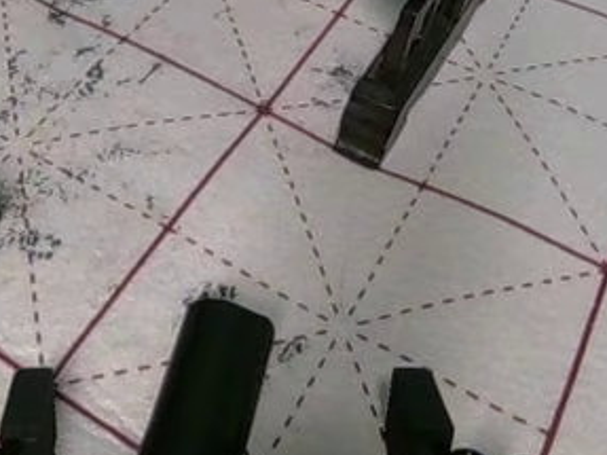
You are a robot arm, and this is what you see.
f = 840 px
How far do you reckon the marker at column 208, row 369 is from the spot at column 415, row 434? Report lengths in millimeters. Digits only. 44
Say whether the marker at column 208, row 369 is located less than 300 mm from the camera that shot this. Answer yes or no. yes
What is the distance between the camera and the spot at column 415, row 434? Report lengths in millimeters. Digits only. 154
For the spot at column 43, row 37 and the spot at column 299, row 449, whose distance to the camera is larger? spot at column 43, row 37
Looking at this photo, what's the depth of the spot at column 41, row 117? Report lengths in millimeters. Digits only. 221
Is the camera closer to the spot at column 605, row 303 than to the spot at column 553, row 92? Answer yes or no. yes
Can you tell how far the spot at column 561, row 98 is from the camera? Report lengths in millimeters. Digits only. 251
